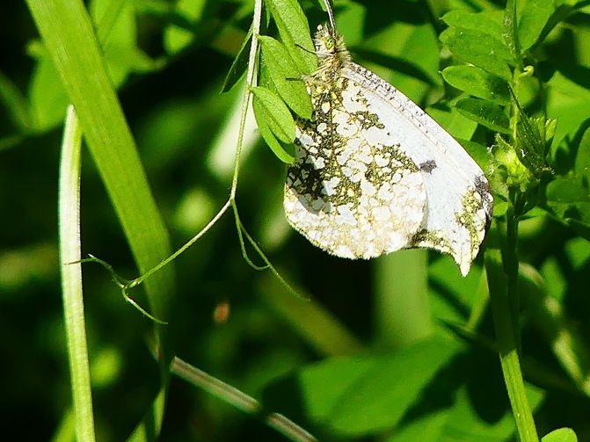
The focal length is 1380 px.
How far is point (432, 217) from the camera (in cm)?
15.4
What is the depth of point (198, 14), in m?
0.187
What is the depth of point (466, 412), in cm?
16.5
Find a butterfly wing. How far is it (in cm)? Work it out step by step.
Location: (437, 171)
Opposite edges: (350, 61), (478, 249)
Size in pixels = sqrt((478 - 350)^2 + (249 - 61)^2) = 227 px
Actual size ≈ 2.5 cm
Depth = focal length * actual size / size in pixels = 1380 * 2.5 / 227 = 15.2 cm
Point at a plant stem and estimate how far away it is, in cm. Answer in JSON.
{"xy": [76, 307], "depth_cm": 15.3}
